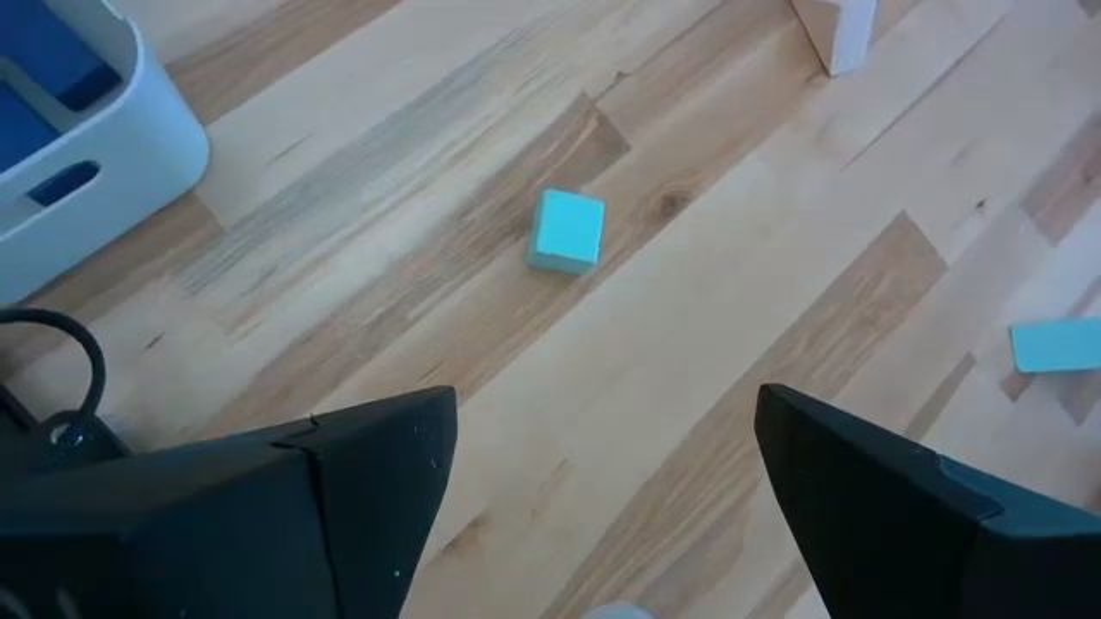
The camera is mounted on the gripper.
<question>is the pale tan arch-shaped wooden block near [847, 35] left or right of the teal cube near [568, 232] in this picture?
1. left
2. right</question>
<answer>2.</answer>
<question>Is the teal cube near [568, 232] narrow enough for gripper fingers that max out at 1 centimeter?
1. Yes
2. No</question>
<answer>2.</answer>
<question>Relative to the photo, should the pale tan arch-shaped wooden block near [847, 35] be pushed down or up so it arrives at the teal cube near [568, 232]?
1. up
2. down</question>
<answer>2.</answer>
